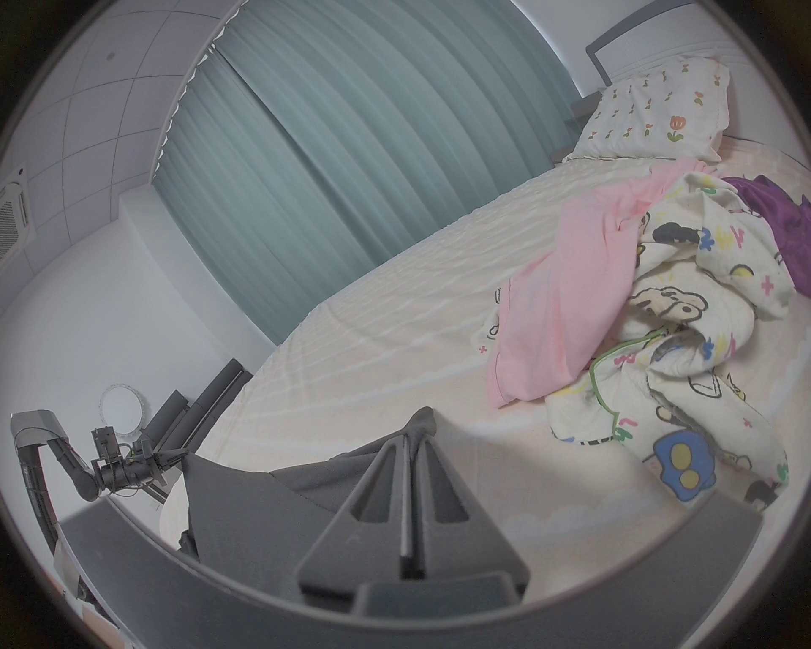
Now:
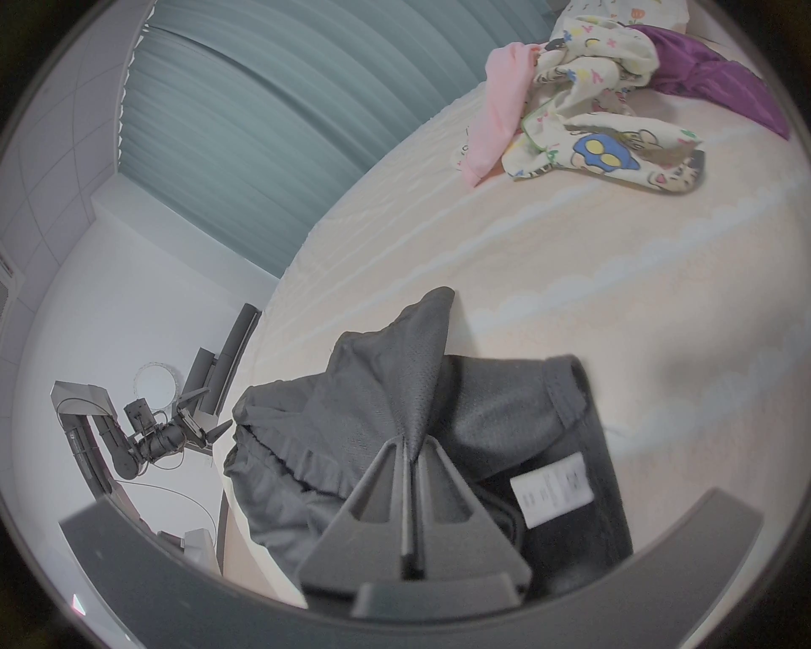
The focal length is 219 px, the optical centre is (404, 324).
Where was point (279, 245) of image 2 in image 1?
[280, 311]
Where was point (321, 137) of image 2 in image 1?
[341, 221]
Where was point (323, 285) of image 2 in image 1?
[299, 426]
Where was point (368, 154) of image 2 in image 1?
[383, 247]
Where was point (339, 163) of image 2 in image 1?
[354, 250]
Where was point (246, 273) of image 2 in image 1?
[242, 328]
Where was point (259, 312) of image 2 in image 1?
[244, 372]
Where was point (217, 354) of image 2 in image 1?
[190, 401]
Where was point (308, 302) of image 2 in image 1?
[280, 434]
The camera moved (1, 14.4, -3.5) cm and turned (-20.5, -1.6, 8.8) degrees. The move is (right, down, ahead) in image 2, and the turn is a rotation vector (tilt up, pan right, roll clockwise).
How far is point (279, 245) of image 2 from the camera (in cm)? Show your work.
Match in image 1: (280, 311)
Lens distortion: too large to triangulate
Depth by eye ≈ 192.4 cm
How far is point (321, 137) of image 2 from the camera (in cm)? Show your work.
Match in image 1: (341, 221)
Lens distortion: too large to triangulate
Depth by eye ≈ 109.5 cm
